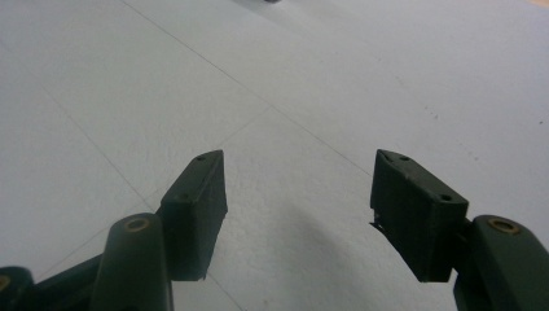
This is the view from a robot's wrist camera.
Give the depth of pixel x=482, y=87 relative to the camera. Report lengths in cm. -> 20.6
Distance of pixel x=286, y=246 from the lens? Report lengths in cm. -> 13.0
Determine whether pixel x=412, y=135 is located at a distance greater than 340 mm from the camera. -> Nope.
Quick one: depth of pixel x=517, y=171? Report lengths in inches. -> 6.4
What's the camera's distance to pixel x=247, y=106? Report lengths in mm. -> 178
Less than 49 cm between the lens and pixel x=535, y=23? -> Yep.
